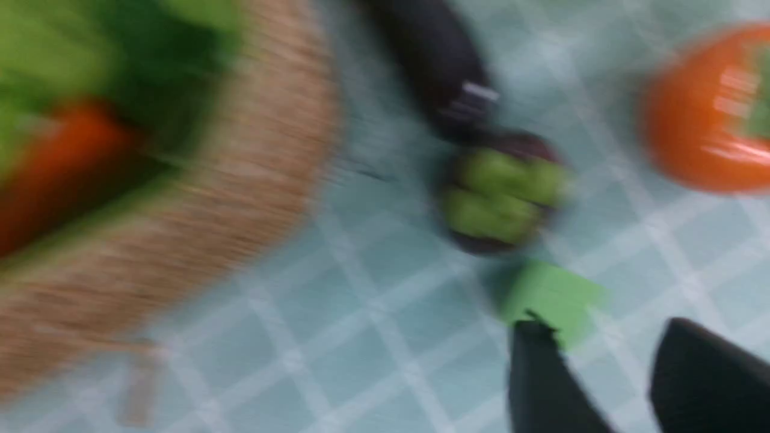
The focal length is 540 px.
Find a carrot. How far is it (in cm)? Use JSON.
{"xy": [79, 154], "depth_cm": 24.7}
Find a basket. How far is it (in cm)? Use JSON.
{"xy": [252, 140], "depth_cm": 16.4}
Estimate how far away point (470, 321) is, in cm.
28.5
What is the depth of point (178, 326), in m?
0.285
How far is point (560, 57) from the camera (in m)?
0.298
